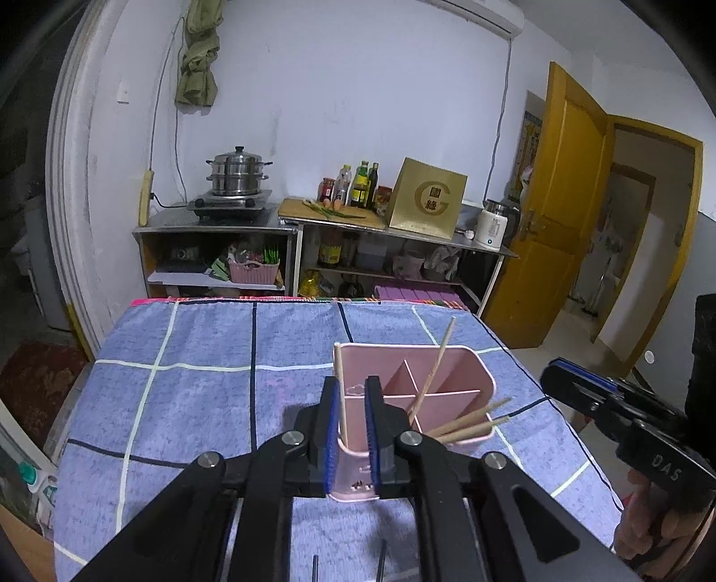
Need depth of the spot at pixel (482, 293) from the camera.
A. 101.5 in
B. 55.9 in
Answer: B
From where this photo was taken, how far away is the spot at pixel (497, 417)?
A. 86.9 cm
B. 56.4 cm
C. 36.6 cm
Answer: C
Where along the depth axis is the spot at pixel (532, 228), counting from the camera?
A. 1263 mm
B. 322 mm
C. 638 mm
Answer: A
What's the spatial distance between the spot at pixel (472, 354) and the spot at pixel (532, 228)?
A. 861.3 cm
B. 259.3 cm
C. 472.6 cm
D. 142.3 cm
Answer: D
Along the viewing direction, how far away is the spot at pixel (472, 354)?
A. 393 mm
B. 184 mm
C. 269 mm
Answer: C
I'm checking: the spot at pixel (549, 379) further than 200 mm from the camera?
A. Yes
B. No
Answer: B
